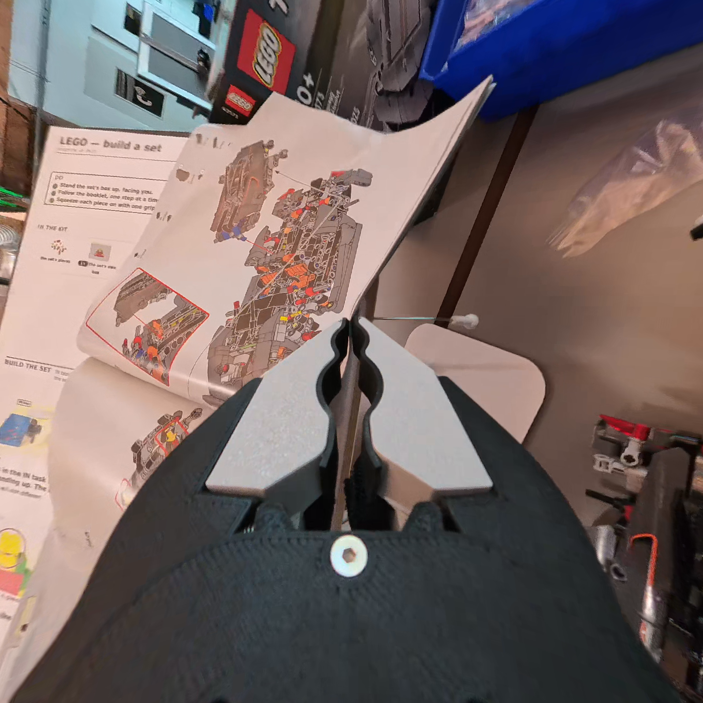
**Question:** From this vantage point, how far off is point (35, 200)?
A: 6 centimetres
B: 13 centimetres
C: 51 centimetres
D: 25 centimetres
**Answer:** D

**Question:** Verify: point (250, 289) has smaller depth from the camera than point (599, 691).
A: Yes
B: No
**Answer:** B

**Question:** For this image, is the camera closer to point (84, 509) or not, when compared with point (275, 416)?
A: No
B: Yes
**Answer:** A

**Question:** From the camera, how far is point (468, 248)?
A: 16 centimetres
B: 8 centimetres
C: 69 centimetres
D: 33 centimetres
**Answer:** D

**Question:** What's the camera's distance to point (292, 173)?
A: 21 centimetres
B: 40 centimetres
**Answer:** A

